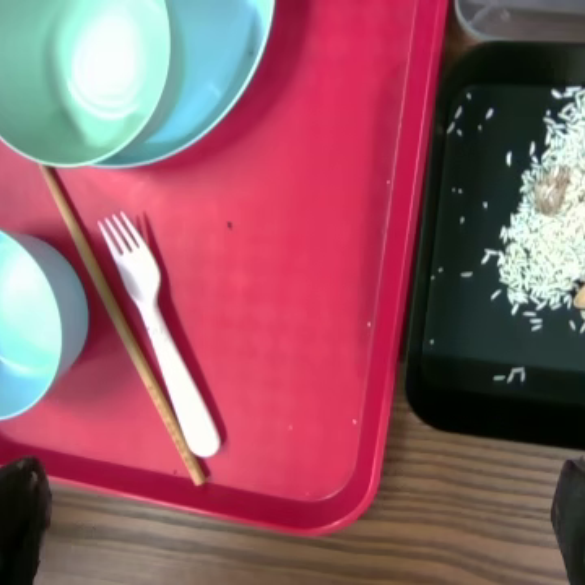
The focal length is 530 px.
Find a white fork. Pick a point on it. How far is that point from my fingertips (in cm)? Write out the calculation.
Where the fingertips would meet: at (299, 484), depth ≈ 9.5 cm
White fork: at (130, 251), depth ≈ 31.9 cm
Forward = object depth - fingertip depth = 31.9 - 9.5 = 22.4 cm
Right of the fingertips ≈ -10.3 cm
Down from the fingertips ≈ -5.9 cm
Distance = √(forward² + right² + down²) = √(22.4² + (-10.3)² + (-5.9)²) = 25.4 cm
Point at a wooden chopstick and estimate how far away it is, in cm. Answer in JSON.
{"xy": [160, 398], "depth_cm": 33.0}
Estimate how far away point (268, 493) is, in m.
0.334
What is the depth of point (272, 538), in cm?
34.1
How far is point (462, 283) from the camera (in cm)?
28.9
